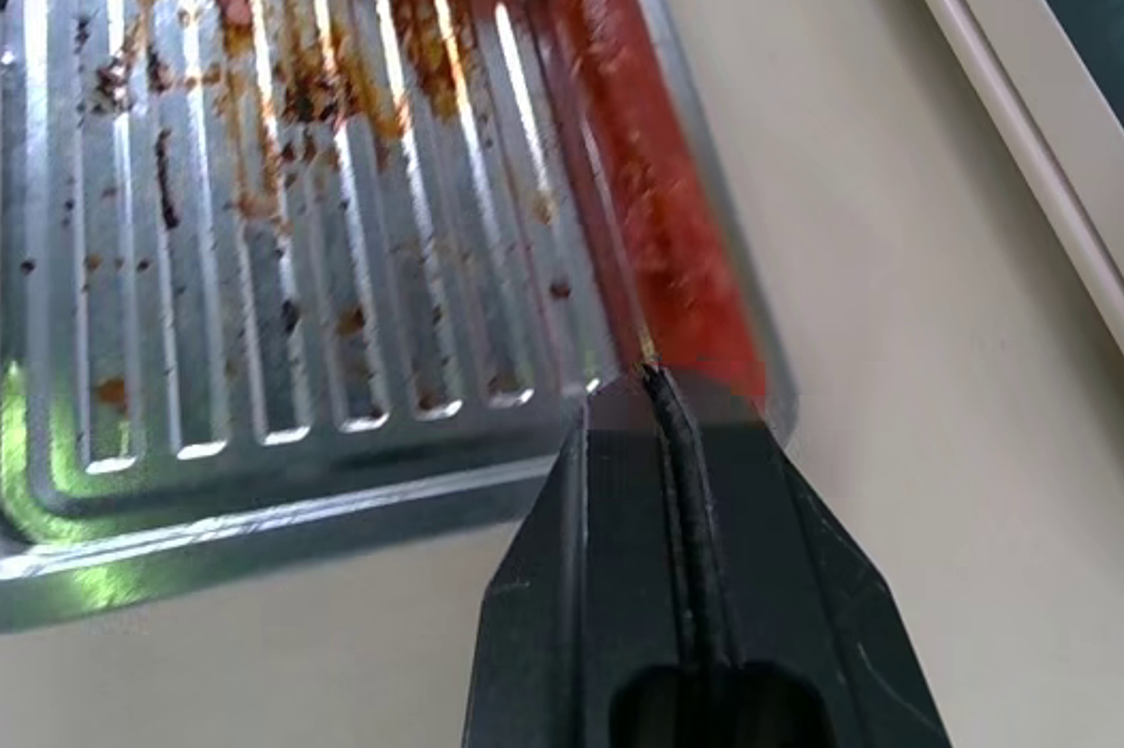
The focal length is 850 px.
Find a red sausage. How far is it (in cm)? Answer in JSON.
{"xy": [678, 253], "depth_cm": 16.6}
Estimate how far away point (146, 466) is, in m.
0.128
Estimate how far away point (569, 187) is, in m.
0.175
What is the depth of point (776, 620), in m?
0.058
